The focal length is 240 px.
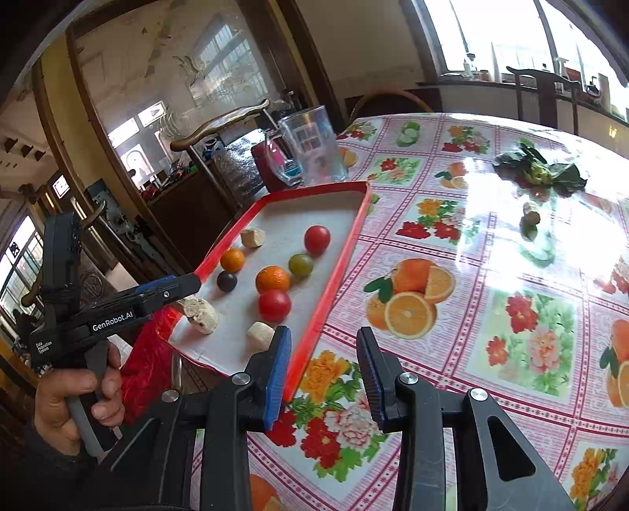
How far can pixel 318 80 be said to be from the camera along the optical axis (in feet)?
4.549

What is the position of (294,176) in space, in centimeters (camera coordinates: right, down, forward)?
(-4.4, -16.8, 40.8)

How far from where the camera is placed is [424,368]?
0.155m

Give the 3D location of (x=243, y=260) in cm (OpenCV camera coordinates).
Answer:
(-10.4, -1.5, 31.9)

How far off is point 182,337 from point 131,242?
1045 millimetres

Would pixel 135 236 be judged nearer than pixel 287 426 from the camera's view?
No

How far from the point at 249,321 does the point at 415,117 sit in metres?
0.515

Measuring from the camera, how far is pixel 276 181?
1.820 ft

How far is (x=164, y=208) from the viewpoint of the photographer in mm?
1009

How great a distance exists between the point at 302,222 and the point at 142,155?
1425mm

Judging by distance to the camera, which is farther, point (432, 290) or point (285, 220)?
point (285, 220)

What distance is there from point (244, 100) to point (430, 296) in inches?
63.22

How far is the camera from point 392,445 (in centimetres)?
12.4

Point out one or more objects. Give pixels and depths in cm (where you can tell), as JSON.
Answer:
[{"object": "counter", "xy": [491, 275], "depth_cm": 18.6}, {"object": "leafy green scrap", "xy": [538, 173]}]

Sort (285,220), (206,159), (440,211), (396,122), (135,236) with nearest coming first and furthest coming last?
(440,211) < (285,220) < (396,122) < (135,236) < (206,159)

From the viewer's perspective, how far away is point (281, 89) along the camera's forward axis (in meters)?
1.349

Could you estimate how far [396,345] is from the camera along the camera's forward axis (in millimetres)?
178

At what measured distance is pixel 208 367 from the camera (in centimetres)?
18.4
